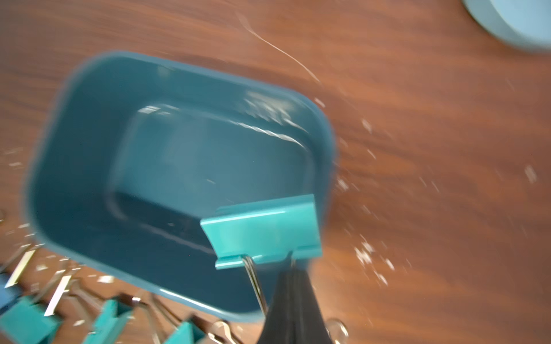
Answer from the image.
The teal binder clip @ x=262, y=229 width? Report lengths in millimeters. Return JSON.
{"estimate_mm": 32}

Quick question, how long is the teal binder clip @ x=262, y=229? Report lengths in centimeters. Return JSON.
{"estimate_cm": 5.4}

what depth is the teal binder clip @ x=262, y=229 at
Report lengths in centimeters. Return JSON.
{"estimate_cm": 9.4}

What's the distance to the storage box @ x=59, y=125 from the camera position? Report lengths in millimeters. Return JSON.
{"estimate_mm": 179}

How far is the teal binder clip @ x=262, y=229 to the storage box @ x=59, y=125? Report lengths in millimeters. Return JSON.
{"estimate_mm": 224}

